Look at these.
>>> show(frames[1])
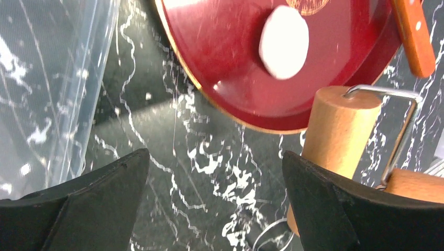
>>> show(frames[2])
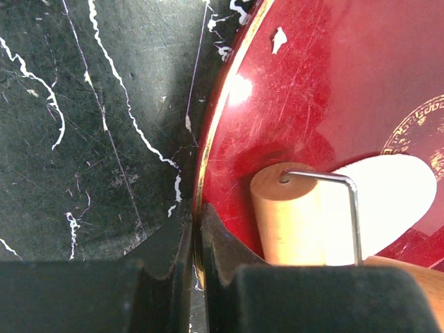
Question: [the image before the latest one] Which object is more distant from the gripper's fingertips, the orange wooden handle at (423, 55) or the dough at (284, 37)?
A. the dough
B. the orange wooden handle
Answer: B

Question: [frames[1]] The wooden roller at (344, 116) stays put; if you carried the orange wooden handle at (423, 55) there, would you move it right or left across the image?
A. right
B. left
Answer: B

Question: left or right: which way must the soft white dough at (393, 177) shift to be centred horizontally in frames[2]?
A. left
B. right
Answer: A

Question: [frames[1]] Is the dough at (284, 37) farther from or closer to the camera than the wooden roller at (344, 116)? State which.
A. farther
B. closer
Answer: A

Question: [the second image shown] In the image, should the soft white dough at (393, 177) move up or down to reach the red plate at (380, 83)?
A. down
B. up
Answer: B

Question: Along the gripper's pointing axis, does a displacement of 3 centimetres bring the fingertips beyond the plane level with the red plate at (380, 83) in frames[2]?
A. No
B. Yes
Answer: A

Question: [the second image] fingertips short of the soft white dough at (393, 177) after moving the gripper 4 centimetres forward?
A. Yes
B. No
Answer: B

